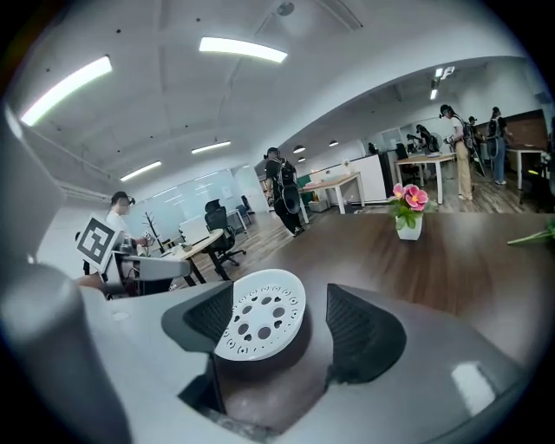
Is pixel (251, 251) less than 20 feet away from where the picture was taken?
yes
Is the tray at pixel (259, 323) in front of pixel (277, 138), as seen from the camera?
yes
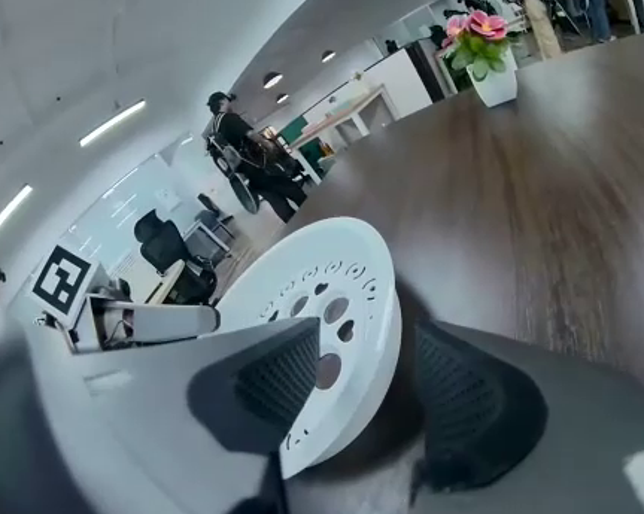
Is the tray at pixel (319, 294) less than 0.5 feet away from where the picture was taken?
no
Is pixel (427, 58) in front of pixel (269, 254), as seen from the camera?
no
